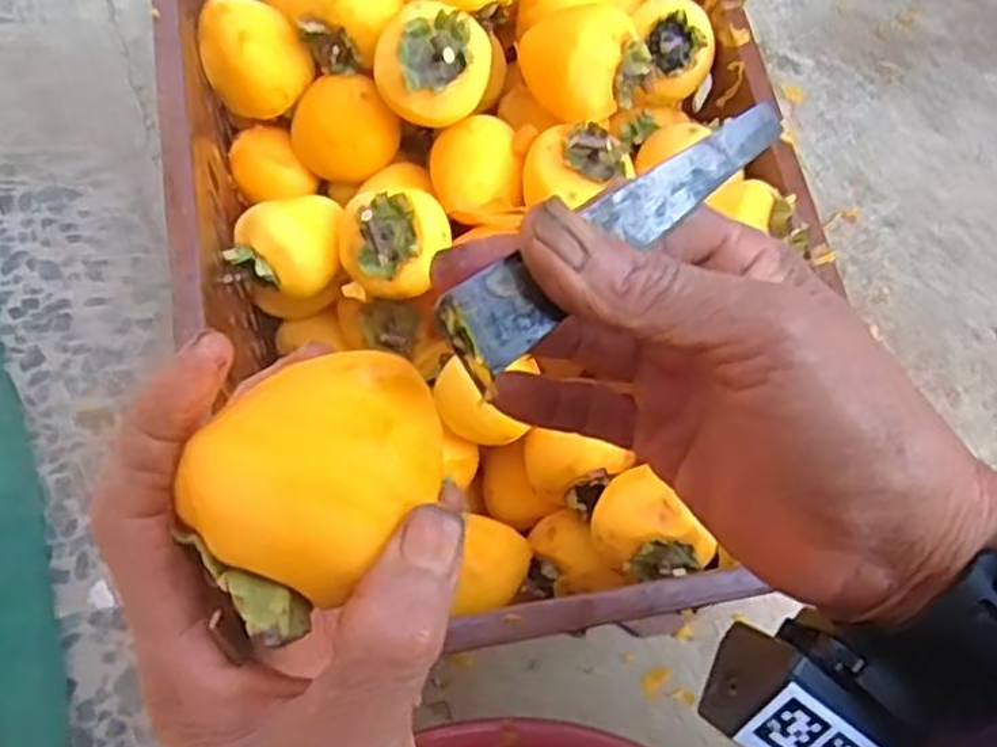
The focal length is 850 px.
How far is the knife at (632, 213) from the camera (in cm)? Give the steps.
Edges: (463, 364), (766, 101)
Actual span across the view ≈ 10.2 cm
Span in the image = √((766 - 463)² + (364 - 101)²) = 401 px
Depth = focal length × actual span / span in the image = 850 × 10.2 / 401 = 21.6 cm
